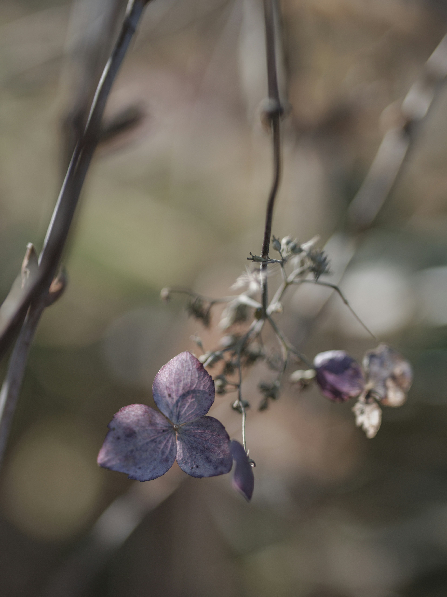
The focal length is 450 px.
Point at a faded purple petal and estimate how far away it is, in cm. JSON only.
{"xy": [139, 443], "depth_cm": 8.2}
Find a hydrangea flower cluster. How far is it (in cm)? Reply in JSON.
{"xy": [238, 351], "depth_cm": 10.6}
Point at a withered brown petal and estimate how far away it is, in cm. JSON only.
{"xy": [388, 374], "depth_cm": 10.8}
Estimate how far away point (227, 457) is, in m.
0.080
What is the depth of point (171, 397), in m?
0.085
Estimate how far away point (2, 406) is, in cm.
8.6
